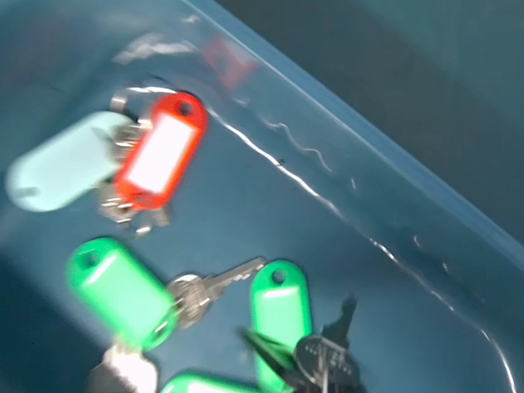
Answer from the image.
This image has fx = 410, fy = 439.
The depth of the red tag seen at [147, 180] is 6.6 inches.
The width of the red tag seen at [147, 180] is 0.8 inches.
